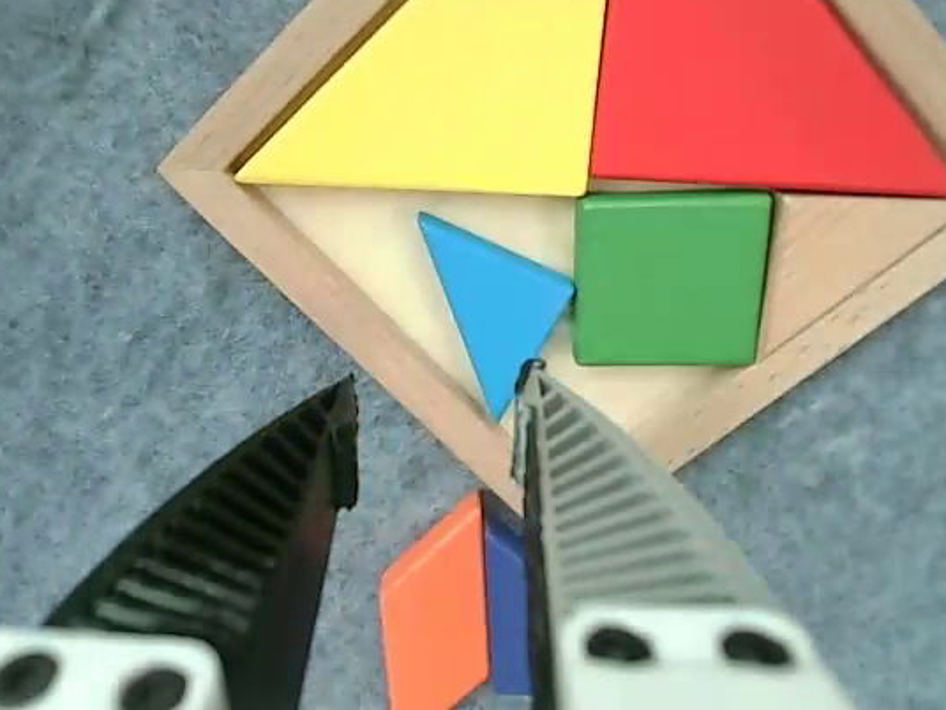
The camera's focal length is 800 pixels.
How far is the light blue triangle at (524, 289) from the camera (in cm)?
15.9
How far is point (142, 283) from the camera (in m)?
0.175
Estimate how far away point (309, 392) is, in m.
0.181
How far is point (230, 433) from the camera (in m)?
0.187
